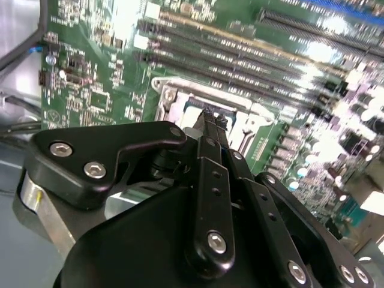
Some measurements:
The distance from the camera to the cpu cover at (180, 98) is 7.4 inches.
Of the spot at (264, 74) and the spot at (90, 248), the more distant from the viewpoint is the spot at (264, 74).
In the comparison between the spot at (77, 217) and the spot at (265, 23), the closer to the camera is the spot at (77, 217).
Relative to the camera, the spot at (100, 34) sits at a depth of 7.0 inches.
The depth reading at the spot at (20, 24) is 7.6 inches.
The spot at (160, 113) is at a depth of 7.7 inches.
